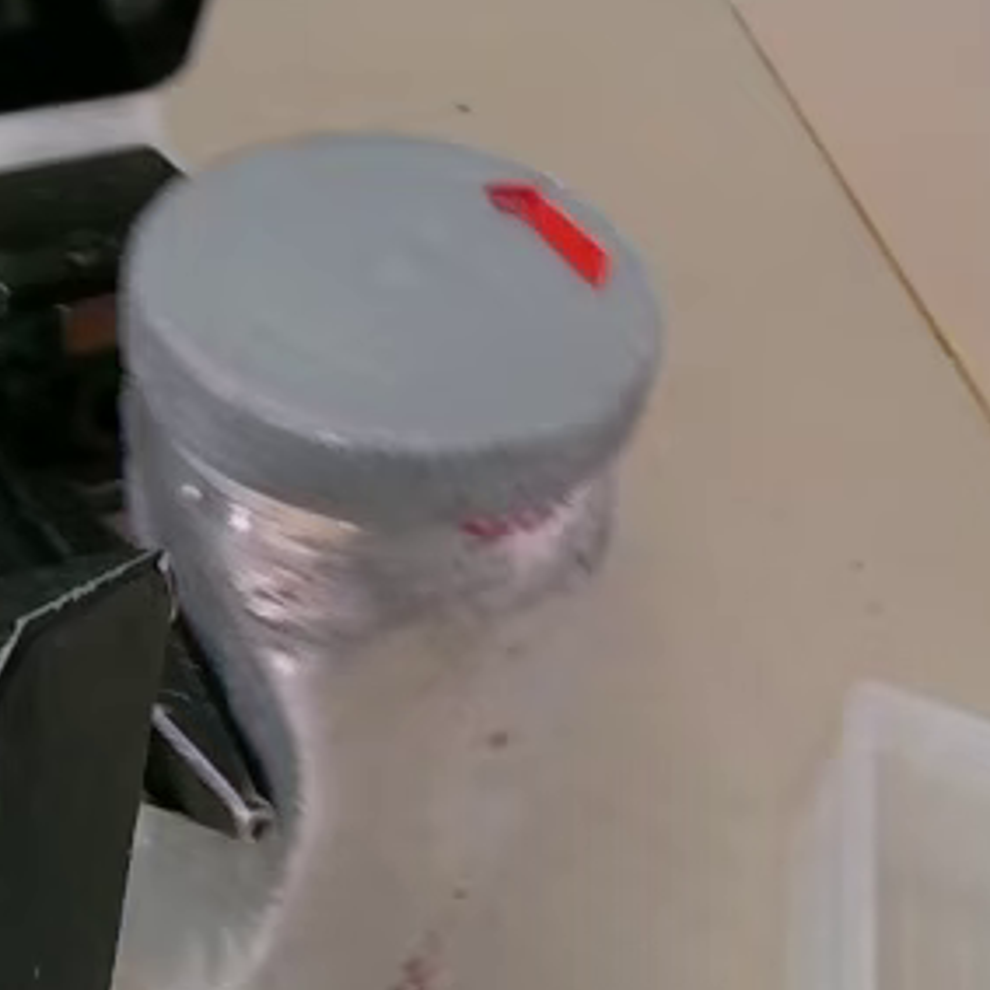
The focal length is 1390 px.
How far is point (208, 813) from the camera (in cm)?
14.0
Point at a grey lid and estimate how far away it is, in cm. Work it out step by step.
Location: (372, 337)
Opposite edges: (124, 330), (659, 330)
Span in the image = 659 - 124 = 535 px
Actual span ≈ 4.6 cm
Depth = focal length * actual span / span in the image = 1390 * 4.6 / 535 = 12.0 cm
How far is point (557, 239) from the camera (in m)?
0.130
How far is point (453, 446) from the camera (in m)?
0.107
